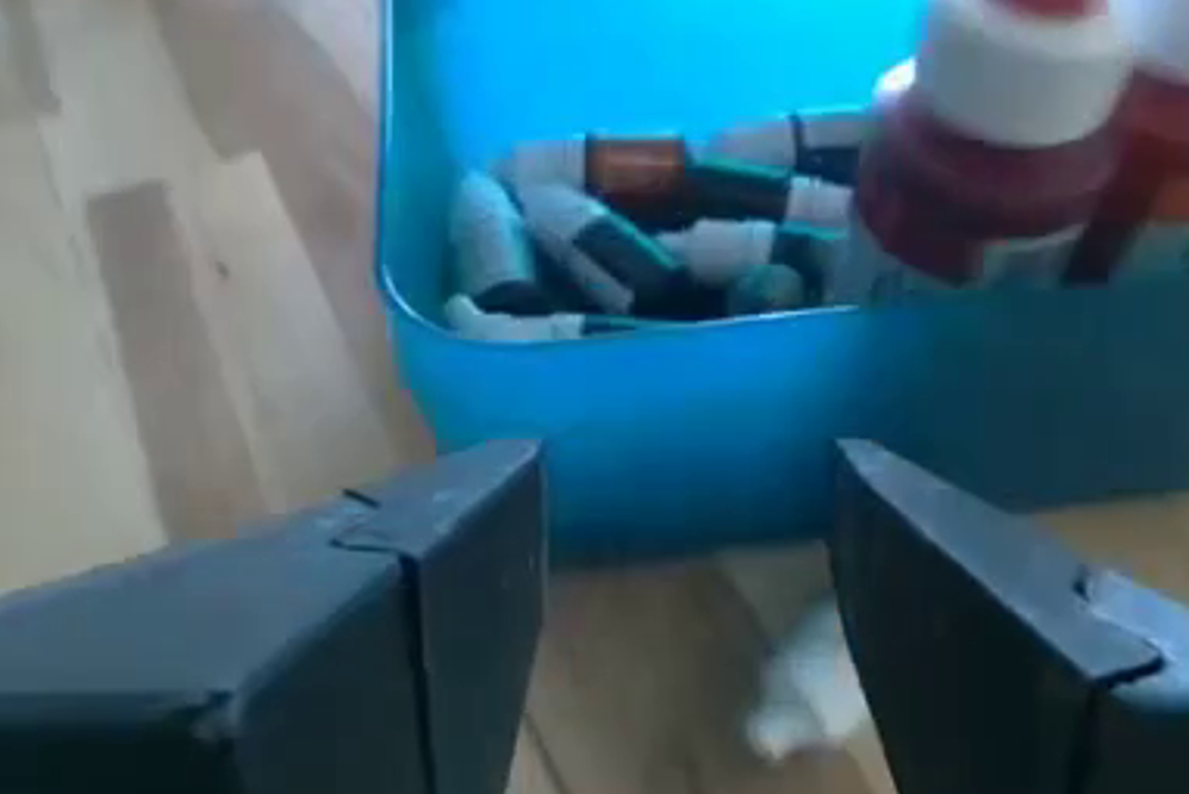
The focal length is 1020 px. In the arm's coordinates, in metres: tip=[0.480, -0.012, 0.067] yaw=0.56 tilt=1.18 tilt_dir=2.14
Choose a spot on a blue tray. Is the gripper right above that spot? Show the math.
Blue tray: pixel (617, 443)
Where the gripper would land: (689, 766)
Gap right in the image ≈ -0.009 m
Gap up in the image ≈ 0.032 m
Image right, in the arm's axes = (cos(yaw), sin(yaw)) = (cos(0.56), sin(0.56)) = (0.847, 0.531)
Image up, in the arm's axes = (-sin(yaw), cos(yaw)) = (-0.531, 0.847)
Move = gap right × image right + gap up × image up = -0.009 × (0.847, 0.531) + 0.032 × (-0.531, 0.847) = (-0.025, 0.022) m
New position = tip + move = (0.480, -0.012) + (-0.025, 0.022) = (0.455, 0.010) m
Length of the move = √((-0.025)² + 0.022²) = 0.033 m
Lined up (within 0.02 m)? 0.033 ≥ 0.02, so no
